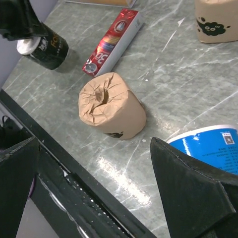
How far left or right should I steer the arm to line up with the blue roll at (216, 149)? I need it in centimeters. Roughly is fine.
16 centimeters right
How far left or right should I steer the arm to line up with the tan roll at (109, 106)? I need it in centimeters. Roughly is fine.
2 centimeters right
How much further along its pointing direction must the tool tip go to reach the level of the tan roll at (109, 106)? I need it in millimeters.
About 152 millimeters
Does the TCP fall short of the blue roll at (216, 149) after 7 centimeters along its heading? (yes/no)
No
